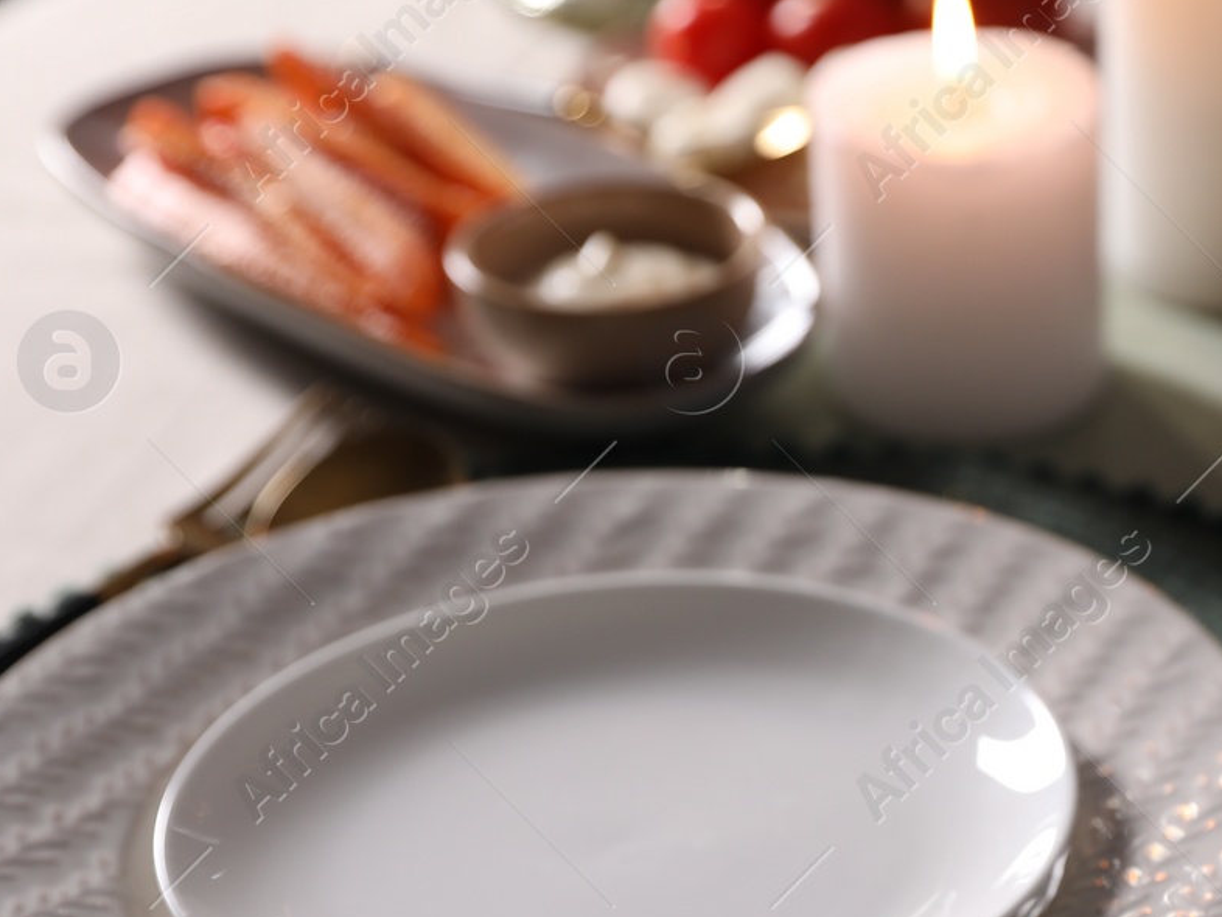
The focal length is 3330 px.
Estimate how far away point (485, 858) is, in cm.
68.0
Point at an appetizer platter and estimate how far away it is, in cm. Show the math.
Pixel: (387, 218)
Opposite edges: (66, 122), (782, 359)
Apparent span = √((782 - 66)² + (359 - 122)²) = 754 px
Real span ≈ 21.4 cm
Depth = focal length × real span / apparent span = 3330 × 21.4 / 754 = 94.5 cm
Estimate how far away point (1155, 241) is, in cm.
97.0
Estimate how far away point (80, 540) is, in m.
0.841
